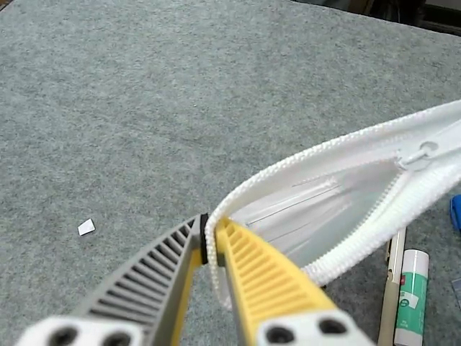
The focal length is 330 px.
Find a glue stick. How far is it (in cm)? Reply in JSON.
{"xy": [415, 266], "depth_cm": 28.8}
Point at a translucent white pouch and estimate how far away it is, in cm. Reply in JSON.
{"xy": [333, 201], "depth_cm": 15.2}
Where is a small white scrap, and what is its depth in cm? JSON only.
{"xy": [87, 227], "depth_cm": 31.8}
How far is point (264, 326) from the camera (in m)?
0.076
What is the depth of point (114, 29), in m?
0.449
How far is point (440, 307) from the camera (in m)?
0.287
